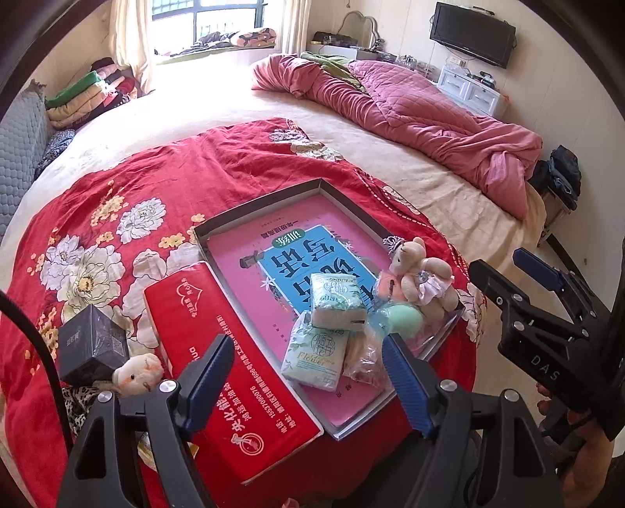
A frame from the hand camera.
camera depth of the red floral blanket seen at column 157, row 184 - 0.403 m
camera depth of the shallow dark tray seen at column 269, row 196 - 0.348 m
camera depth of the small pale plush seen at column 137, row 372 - 0.180 m
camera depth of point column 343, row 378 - 0.233 m
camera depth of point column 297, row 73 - 0.705 m
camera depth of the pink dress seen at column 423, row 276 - 0.263 m
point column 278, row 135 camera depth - 0.537 m
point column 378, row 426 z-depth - 0.207 m
